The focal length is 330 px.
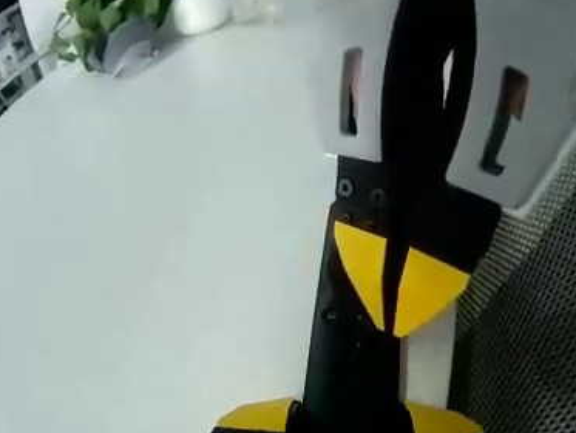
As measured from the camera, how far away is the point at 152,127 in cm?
31.8

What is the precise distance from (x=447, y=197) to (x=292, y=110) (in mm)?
224

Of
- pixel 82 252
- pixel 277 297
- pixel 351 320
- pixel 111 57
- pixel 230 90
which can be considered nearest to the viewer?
pixel 351 320

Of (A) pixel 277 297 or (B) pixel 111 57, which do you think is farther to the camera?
(B) pixel 111 57

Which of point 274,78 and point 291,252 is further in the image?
point 274,78

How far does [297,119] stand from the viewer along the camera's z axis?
27.9cm

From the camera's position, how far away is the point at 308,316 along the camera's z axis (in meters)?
0.169

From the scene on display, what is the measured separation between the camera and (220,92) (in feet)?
1.107

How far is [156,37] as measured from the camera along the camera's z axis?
1.804 ft

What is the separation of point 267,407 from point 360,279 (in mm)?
62

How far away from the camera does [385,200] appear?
10.3cm

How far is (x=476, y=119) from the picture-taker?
0.069 meters

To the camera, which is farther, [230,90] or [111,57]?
[111,57]

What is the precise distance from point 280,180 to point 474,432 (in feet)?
0.646

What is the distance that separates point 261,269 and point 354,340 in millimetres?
78

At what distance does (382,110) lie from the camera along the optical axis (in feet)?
0.280

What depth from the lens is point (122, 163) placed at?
0.288 m

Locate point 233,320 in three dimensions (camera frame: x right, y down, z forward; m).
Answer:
(-0.031, 0.057, 0.173)

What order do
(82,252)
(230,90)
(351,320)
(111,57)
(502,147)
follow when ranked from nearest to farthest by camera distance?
(502,147) → (351,320) → (82,252) → (230,90) → (111,57)

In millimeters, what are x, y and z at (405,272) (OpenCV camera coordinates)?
(42, 20, 111)

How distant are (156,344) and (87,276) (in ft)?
0.294

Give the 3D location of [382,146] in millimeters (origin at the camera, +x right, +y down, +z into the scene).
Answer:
(27, -21, 91)

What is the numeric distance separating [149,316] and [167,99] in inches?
10.58
